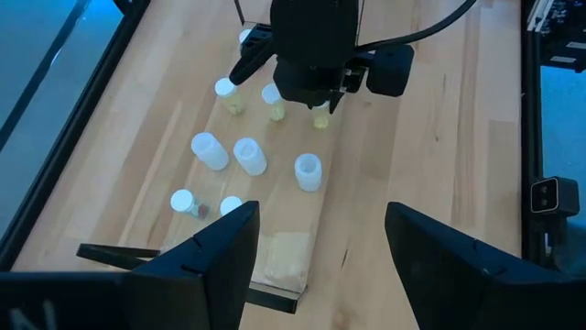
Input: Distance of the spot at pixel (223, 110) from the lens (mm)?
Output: 457
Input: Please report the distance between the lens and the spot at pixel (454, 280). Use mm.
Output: 67
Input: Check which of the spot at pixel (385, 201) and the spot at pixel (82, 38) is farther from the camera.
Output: spot at pixel (82, 38)
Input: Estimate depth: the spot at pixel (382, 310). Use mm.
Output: 388
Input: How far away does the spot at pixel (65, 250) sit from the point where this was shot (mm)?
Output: 444
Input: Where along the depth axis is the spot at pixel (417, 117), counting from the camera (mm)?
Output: 479
